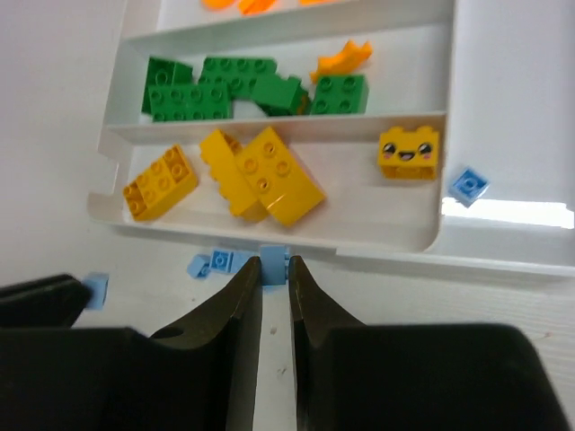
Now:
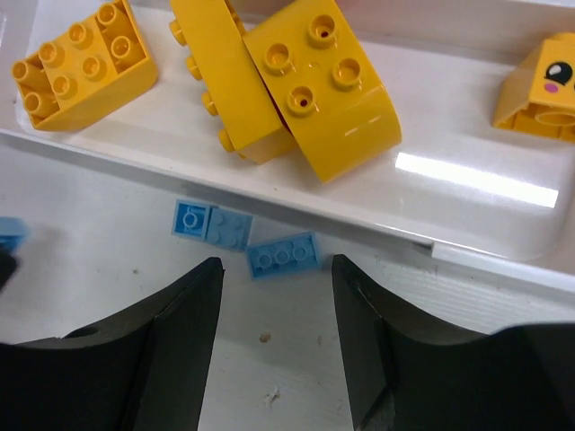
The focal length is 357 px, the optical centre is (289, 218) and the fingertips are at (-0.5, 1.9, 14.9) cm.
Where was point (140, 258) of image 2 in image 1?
[195, 290]
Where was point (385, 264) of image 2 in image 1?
[339, 272]
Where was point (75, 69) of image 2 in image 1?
[154, 186]
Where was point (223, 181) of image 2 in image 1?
[236, 235]
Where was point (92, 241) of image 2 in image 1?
[168, 284]
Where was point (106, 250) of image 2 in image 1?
[176, 289]
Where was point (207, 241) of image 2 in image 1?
[230, 271]
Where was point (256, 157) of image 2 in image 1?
[252, 218]
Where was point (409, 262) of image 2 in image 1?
[354, 269]
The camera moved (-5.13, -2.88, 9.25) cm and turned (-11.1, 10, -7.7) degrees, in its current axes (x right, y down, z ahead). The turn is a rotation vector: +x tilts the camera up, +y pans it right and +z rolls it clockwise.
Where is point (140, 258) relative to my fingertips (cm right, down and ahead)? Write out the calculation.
Same point in image 1: (195, 290)
Lens distortion: small
With the camera's turn undone = (195, 290) rotated by (11.1, -10, 7.7) degrees = (122, 204)
Parallax in y = 204 - 258 = -54 px
Pixels from centre = 204 - 218 = -14 px
Depth = (focal length * move down - pixels from centre * move ahead) / parallax = (357 * (-2.88) - (-14) * 9.25) / (-54) = (-1028.16 - (-129.5)) / (-54) = -898.66 / (-54) = 16.6 cm
Right of the camera = (x - centre x) * depth / focal length = (140 - 289) * 16.6 / 357 = -6.9 cm
Down from the camera = (y - centre y) * depth / focal length = (258 - 218) * 16.6 / 357 = 1.9 cm
From the fingertips = (right, down, depth) - fingertips = (-6.9, 1.9, 16.6) - (-0.5, 1.9, 14.9) = (-6.4, 0.0, 1.7) cm
Would closing now pinch that exact spot? no
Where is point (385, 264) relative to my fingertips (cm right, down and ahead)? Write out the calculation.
Same point in image 1: (339, 272)
Lens distortion: small
With the camera's turn undone = (339, 272) rotated by (11.1, -10, 7.7) degrees = (273, 204)
Parallax in x = 273 - 385 = -112 px
Pixels from centre = 273 - 289 = -16 px
Depth = (focal length * move right - pixels from centre * move ahead) / parallax = (357 * (-5.13) - (-16) * 9.25) / (-112) = (-1831.41 - (-148)) / (-112) = -1683.41 / (-112) = 15.0 cm
Right of the camera = (x - centre x) * depth / focal length = (385 - 289) * 15.0 / 357 = 4.0 cm
Down from the camera = (y - centre y) * depth / focal length = (264 - 218) * 15.0 / 357 = 1.9 cm
From the fingertips = (right, down, depth) - fingertips = (4.0, 1.9, 15.0) - (-0.5, 1.9, 14.9) = (4.5, 0.0, 0.1) cm
Would closing now pinch that exact spot? maybe
